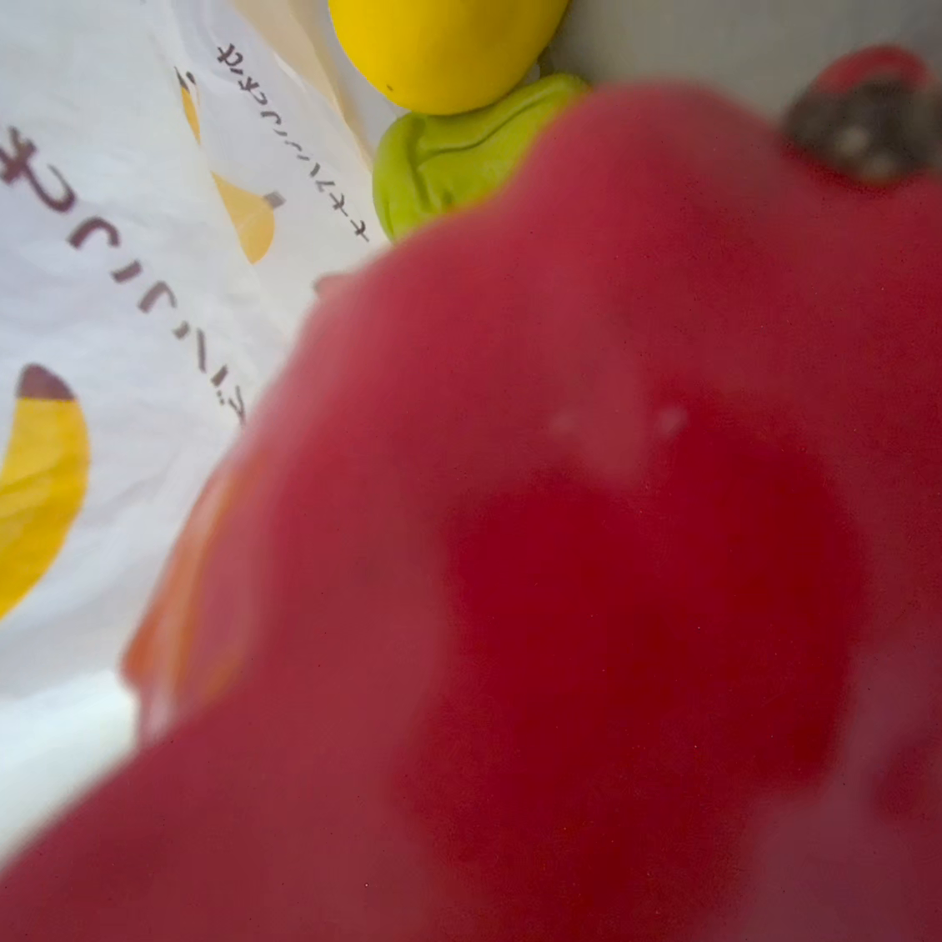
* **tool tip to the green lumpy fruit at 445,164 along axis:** 14.7 centimetres
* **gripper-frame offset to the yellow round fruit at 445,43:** left 2.3 centimetres; up 12.0 centimetres; forward 13.5 centimetres
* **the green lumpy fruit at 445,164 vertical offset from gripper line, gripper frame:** up 9.2 centimetres
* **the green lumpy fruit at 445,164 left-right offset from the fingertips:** left 2.7 centimetres
